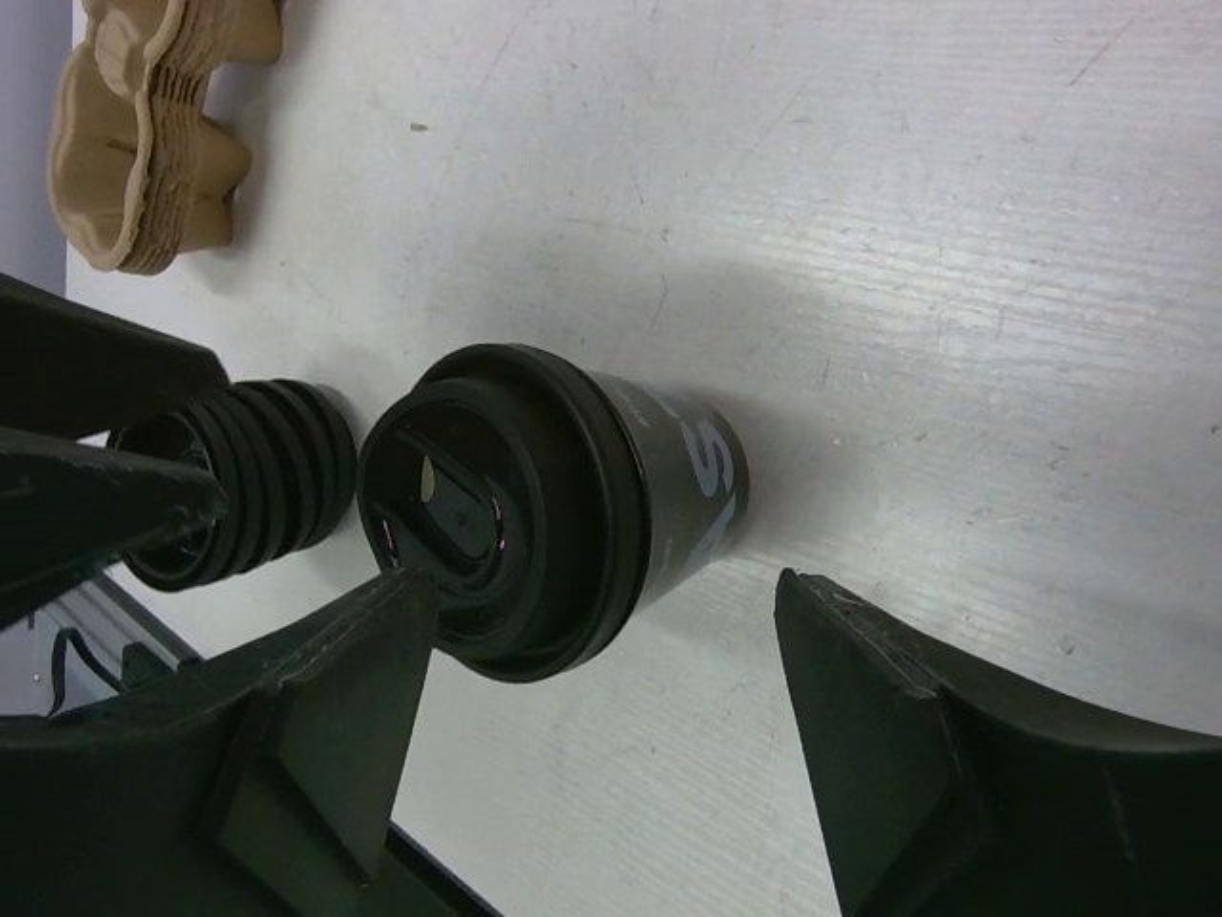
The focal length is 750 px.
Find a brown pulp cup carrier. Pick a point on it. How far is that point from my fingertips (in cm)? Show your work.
Where the fingertips would meet: at (592, 550), depth: about 14.9 cm
Brown pulp cup carrier: at (142, 170), depth: about 36.5 cm
Ahead = object depth - fingertip depth = 36.5 - 14.9 = 21.6 cm
Right of the fingertips: about -22.6 cm
Down from the fingertips: about -15.9 cm
Total distance = sqrt(ahead^2 + right^2 + down^2) = sqrt(21.6^2 + (-22.6)^2 + (-15.9)^2) = 35.1 cm
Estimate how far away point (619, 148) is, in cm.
28.3
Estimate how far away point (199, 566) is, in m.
0.328
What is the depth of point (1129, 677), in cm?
20.1
